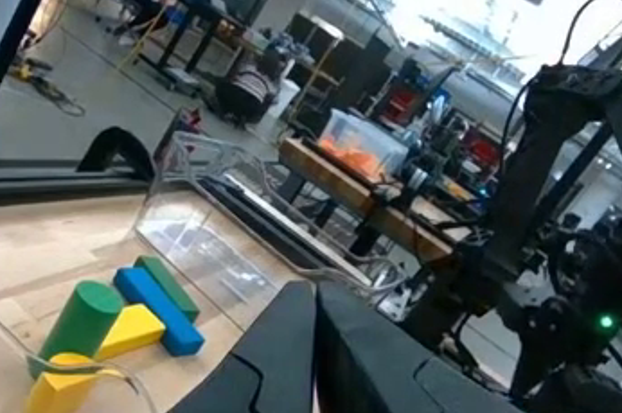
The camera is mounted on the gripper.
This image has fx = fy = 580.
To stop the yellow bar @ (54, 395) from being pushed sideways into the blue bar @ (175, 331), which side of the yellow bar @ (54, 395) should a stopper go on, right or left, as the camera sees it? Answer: right
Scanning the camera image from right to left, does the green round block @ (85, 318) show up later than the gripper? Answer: yes
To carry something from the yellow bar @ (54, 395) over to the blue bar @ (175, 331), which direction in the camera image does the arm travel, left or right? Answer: right
